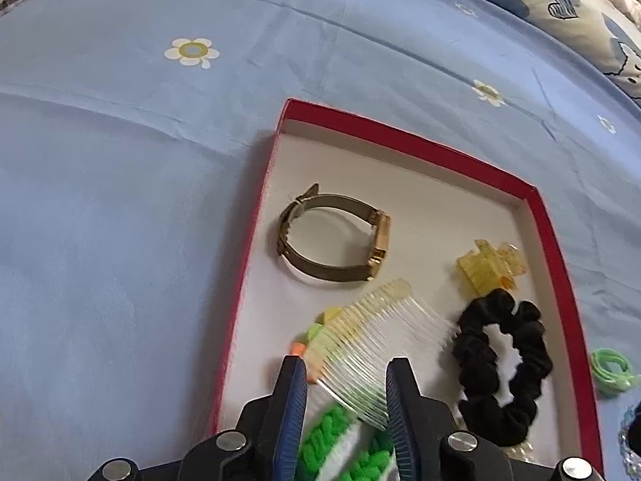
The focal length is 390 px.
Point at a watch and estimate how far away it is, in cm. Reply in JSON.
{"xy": [305, 202], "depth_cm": 21.6}
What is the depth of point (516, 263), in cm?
22.9
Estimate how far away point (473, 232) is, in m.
0.266
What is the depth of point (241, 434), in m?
0.080
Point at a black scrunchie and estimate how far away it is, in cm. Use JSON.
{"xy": [503, 425], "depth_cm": 16.2}
